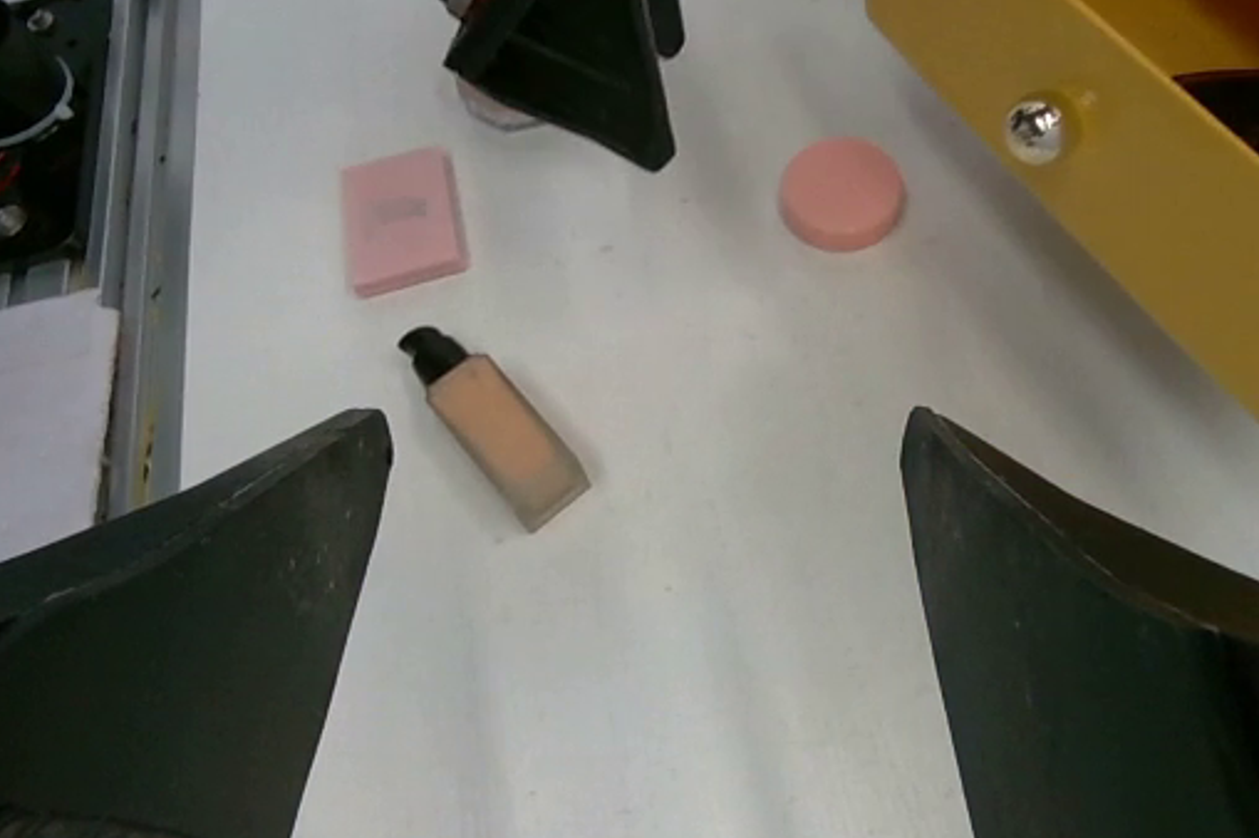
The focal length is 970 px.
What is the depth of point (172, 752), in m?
0.089
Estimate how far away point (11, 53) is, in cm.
48.3
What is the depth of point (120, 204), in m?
0.505
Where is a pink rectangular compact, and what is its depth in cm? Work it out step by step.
Pixel: (405, 216)
Edge pixels: (345, 232), (458, 212)
Span in the image = √((458 - 345)² + (232 - 212)²) = 115 px
Real span ≈ 5.5 cm
Distance from the camera = focal length × real span / span in the image = 970 × 5.5 / 115 = 46.4 cm
